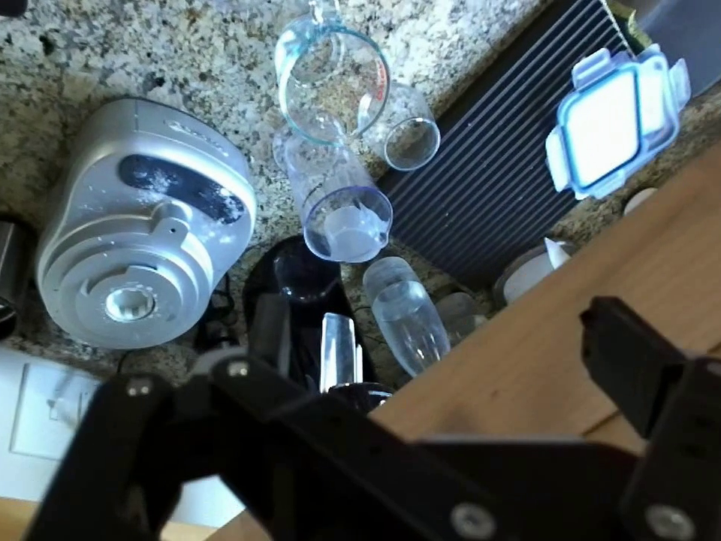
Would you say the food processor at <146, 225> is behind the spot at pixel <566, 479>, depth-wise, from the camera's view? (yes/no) yes
